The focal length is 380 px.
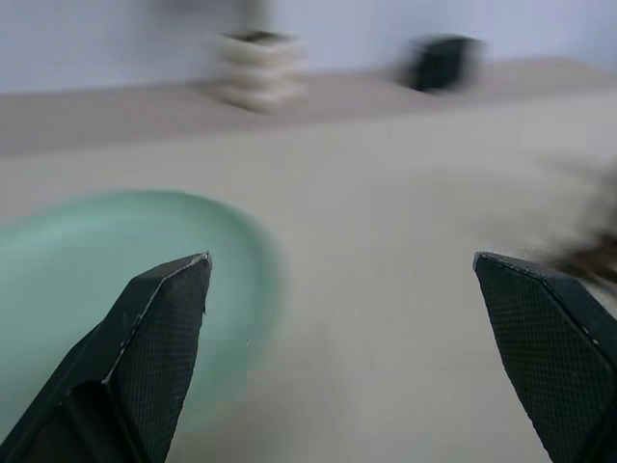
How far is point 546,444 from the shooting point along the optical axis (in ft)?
0.241

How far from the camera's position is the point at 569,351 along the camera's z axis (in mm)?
66

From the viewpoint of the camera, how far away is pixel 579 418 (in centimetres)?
6.4

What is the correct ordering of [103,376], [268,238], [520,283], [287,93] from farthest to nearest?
[287,93], [268,238], [520,283], [103,376]

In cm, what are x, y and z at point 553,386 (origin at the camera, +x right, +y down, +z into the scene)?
(4.6, 2.9, 7.1)

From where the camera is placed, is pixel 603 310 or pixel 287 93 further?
pixel 287 93

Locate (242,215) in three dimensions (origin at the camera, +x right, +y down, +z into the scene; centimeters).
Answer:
(-4.5, -1.2, 26.4)

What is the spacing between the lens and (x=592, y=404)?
0.203ft

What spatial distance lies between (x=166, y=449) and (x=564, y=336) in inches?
2.99

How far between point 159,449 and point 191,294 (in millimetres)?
32

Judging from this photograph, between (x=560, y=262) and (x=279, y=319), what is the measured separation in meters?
0.193

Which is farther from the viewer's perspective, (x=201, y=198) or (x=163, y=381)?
(x=201, y=198)

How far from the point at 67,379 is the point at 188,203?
0.230m

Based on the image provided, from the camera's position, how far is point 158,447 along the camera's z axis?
0.069 m

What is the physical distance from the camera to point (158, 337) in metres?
0.070

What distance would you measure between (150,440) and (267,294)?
0.503 feet

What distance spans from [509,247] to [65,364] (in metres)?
0.287

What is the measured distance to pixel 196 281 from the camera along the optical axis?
92 mm

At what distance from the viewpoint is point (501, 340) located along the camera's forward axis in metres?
0.091

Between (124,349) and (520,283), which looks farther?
(520,283)

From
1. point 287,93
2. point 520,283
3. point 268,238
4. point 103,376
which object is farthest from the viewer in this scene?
point 287,93

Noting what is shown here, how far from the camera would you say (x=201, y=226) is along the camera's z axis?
26.9 centimetres

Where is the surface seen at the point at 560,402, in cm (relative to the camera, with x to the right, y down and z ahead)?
(4.6, 3.1, 6.9)
